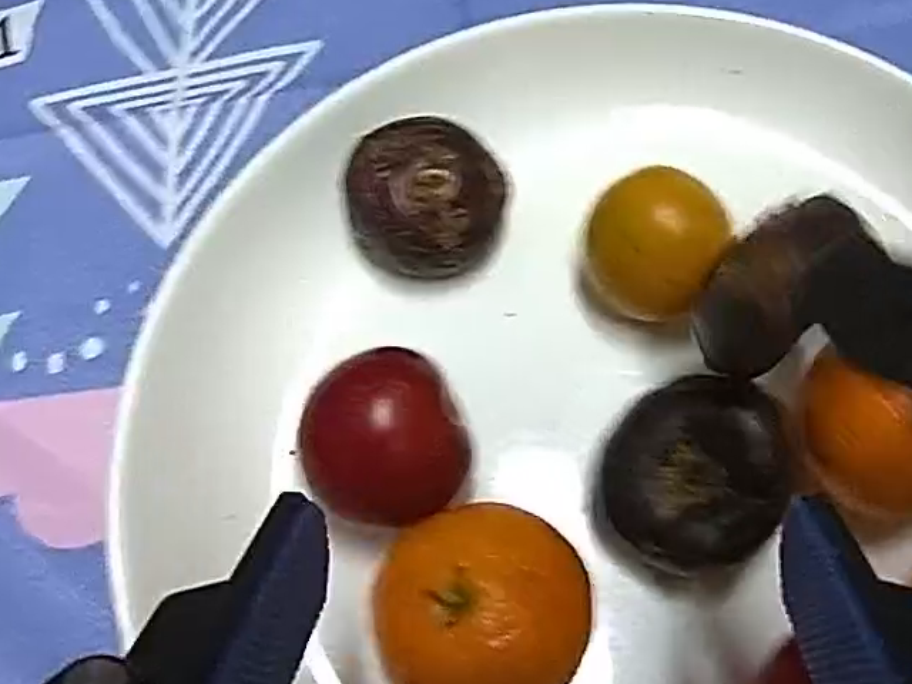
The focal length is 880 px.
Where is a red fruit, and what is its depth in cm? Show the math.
Pixel: (385, 445)
Edge pixels: (306, 474), (454, 408)
Span in pixels = sqrt((454 - 306)^2 + (474 - 408)^2) = 162 px
Actual span ≈ 3.4 cm
Distance = focal length * actual span / span in pixels = 880 * 3.4 / 162 = 18.5 cm
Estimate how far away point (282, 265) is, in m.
0.210
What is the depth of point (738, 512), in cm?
17.3
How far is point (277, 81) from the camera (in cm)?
27.0
